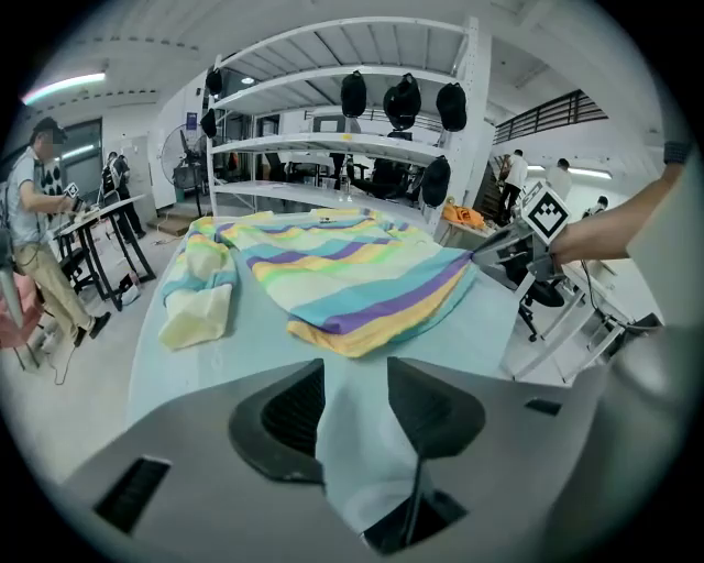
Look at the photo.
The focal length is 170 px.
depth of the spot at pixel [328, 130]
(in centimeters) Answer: 88.9
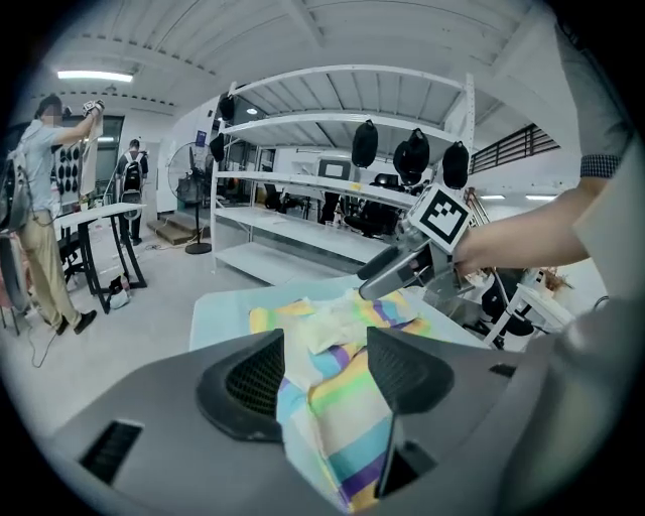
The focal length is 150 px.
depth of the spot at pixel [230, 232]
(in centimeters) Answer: 210.8
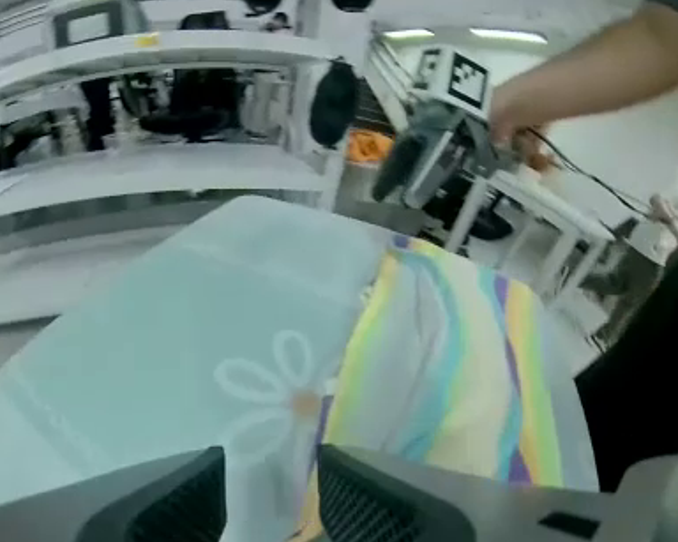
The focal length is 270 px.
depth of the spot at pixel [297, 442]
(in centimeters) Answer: 16.8
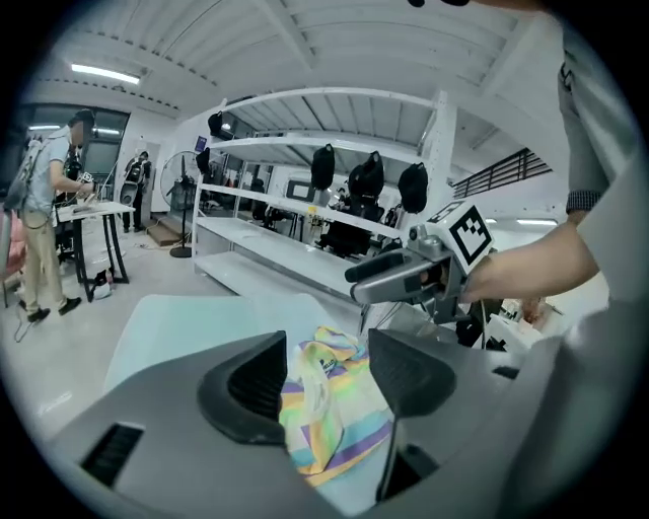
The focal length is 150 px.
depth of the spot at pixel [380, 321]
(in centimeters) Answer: 128.4
